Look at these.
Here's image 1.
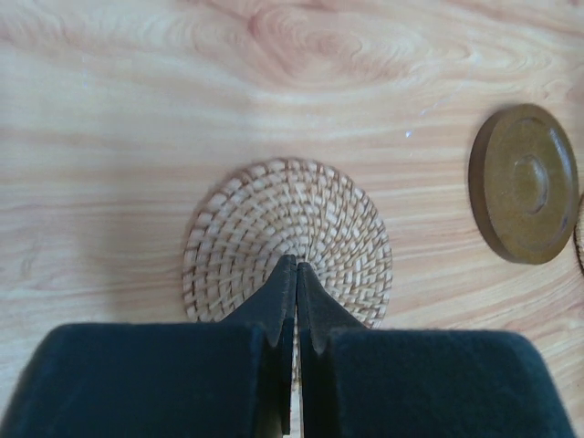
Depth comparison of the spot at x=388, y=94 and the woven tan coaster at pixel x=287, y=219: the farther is the spot at x=388, y=94.
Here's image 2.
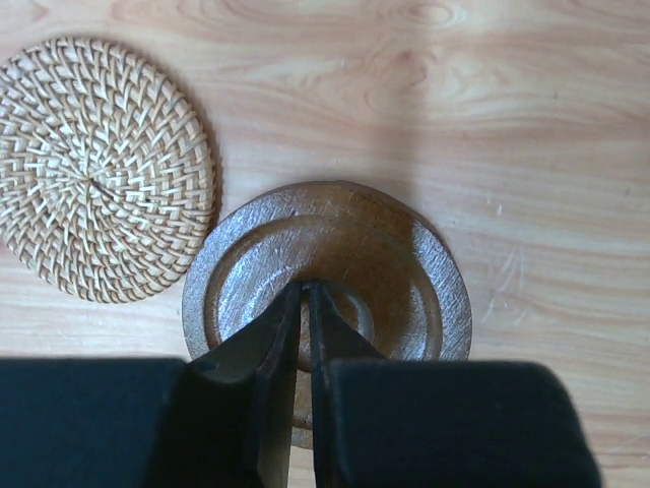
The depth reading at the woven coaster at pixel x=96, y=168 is 0.148 meters.
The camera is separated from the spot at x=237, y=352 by 0.082 meters.
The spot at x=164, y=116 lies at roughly 0.140 meters from the camera.
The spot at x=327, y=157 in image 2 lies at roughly 0.141 meters from the camera.
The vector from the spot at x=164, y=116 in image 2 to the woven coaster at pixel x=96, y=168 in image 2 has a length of 0.035 meters.
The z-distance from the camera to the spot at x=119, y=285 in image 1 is 0.135 meters.
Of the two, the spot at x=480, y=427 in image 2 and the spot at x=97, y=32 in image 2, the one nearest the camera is the spot at x=480, y=427 in image 2.
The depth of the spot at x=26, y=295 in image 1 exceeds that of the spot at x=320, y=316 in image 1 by 0.035 meters.
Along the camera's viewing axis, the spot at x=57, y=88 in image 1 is 0.127 meters out.
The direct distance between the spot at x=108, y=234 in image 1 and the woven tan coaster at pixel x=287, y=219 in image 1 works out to 0.073 meters.
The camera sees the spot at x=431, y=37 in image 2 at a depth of 0.127 meters.
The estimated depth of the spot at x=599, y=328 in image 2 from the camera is 0.145 meters.
